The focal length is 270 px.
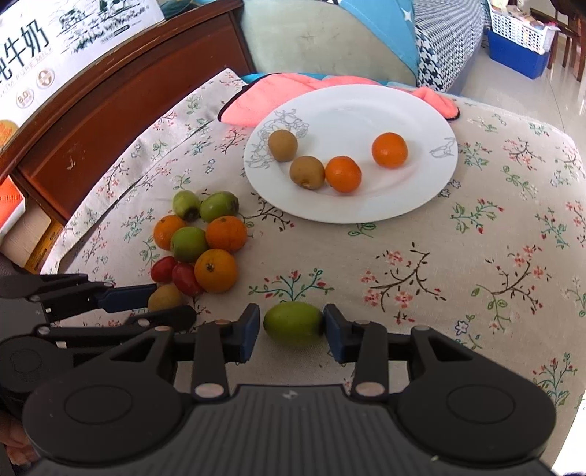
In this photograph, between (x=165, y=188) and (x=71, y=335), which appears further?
(x=165, y=188)

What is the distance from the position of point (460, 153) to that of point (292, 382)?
250 millimetres

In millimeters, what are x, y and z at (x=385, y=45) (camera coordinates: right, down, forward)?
(140, -290, 297)

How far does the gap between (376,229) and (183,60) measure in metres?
0.405

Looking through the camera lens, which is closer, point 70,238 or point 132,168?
point 70,238

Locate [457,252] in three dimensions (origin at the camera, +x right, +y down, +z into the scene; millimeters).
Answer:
(120, 4, 168)

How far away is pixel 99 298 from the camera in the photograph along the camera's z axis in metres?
0.156

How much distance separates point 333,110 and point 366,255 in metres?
0.185

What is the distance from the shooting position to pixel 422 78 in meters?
0.381

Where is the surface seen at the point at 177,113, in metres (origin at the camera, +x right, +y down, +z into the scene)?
(-0.171, -0.203, 0.357)

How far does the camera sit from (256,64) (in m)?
0.465

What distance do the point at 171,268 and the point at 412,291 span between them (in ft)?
0.599

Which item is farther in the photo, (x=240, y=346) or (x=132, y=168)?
(x=132, y=168)

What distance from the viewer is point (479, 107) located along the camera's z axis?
0.841 ft

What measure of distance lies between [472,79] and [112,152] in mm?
1423

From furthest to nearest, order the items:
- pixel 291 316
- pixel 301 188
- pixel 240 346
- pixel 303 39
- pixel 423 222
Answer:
pixel 303 39
pixel 301 188
pixel 423 222
pixel 291 316
pixel 240 346

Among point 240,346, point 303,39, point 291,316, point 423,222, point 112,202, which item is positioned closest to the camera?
point 240,346

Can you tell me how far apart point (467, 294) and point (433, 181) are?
0.092 metres

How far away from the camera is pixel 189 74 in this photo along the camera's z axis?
0.369m

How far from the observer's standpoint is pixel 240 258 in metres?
0.211

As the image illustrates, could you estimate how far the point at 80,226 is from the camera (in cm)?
28.6

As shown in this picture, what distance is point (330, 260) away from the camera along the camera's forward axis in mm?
188

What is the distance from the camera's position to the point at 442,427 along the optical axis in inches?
1.57
